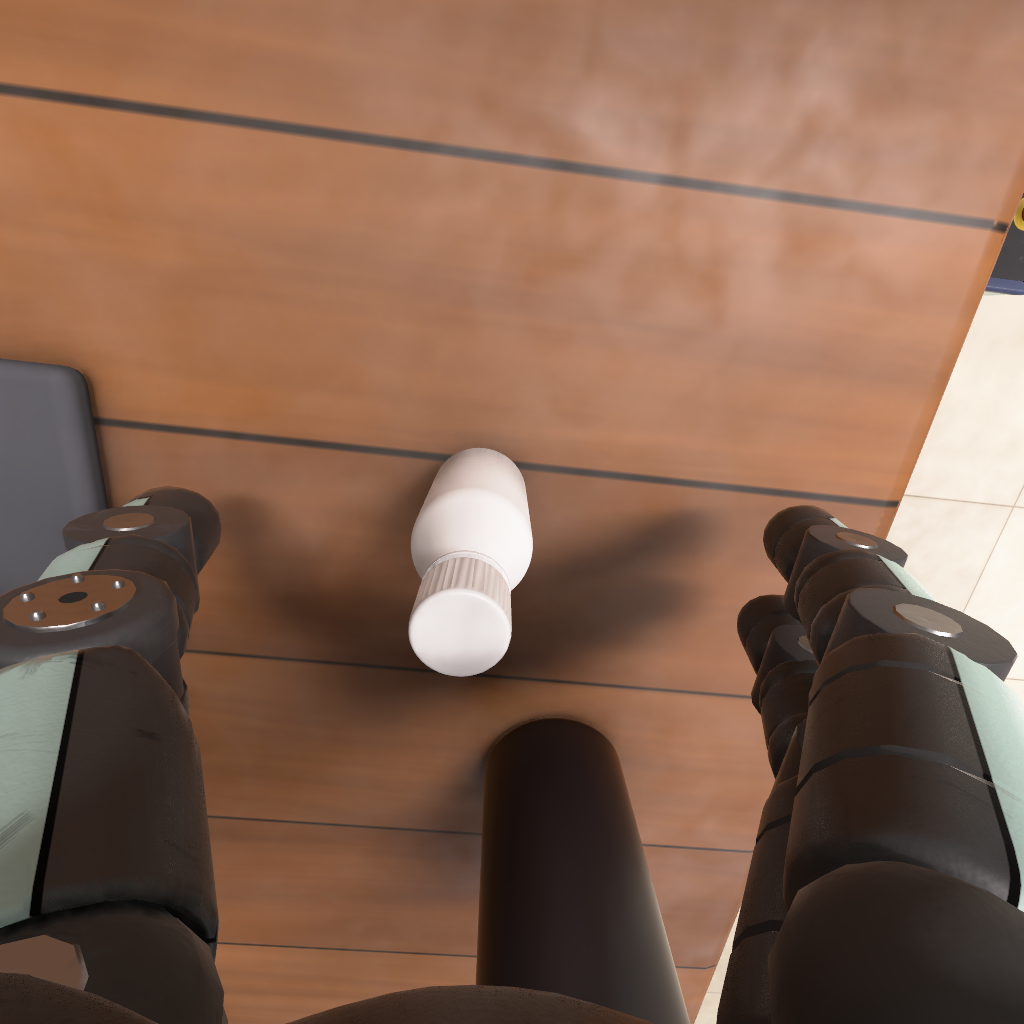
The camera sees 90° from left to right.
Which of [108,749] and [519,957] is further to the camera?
[519,957]

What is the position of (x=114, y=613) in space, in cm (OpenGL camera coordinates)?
(-6.4, -1.6, -8.1)

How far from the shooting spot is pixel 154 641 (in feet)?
0.274

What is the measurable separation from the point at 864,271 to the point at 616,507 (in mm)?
117

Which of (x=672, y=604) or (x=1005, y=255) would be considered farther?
(x=1005, y=255)

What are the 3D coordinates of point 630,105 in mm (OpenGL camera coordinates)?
(37, 127, -158)

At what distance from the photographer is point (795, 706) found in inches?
4.44

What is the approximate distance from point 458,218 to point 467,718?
20.7cm

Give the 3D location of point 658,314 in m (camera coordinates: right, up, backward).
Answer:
(0.052, 0.070, -0.179)

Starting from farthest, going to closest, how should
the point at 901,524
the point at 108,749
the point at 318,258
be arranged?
1. the point at 901,524
2. the point at 318,258
3. the point at 108,749

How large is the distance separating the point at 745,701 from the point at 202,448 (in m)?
0.258

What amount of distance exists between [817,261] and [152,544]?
0.215m

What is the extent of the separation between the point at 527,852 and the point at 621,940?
39 millimetres

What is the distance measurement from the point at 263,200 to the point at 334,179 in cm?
2.4

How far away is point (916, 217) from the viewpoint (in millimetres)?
170

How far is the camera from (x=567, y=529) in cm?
20.7

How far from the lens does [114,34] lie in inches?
5.90

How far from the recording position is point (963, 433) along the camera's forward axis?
3.529 feet

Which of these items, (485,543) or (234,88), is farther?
(234,88)

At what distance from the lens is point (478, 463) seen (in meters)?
0.170

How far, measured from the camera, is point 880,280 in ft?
0.579

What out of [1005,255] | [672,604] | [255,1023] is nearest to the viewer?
[672,604]

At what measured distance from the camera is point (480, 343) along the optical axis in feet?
0.595
